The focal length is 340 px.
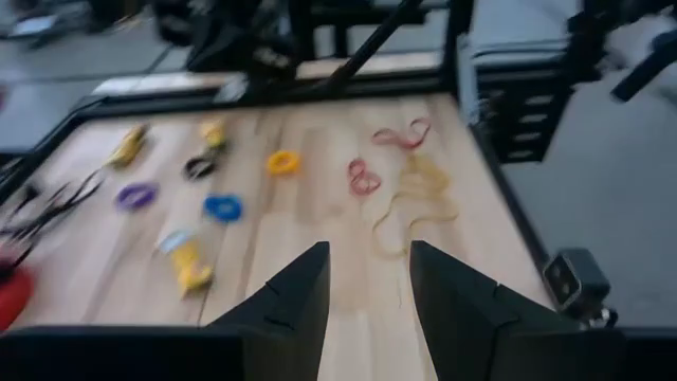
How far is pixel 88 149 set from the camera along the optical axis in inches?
23.82

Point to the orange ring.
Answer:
[282, 162]

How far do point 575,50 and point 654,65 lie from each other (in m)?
0.138

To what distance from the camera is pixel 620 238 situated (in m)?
1.440

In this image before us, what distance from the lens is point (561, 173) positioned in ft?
5.704

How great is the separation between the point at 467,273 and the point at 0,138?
3422mm

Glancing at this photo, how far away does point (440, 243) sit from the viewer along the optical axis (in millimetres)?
406

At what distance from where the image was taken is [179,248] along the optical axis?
1.326ft

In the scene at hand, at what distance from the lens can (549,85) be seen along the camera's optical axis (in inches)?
25.03

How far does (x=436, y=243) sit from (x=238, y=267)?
9.25 inches

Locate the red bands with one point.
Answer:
(362, 176)

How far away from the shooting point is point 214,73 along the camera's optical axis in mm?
413

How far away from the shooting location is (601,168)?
174.5 cm

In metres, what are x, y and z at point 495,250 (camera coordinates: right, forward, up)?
(0.177, 0.393, -0.065)

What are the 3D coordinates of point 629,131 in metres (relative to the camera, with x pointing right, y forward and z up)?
(1.652, 1.942, 0.355)

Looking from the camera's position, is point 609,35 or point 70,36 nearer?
point 609,35

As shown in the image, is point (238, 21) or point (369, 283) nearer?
point (369, 283)

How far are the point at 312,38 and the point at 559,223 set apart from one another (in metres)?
1.325

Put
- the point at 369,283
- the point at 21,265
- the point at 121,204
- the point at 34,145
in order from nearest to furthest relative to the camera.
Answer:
the point at 369,283 < the point at 21,265 < the point at 121,204 < the point at 34,145
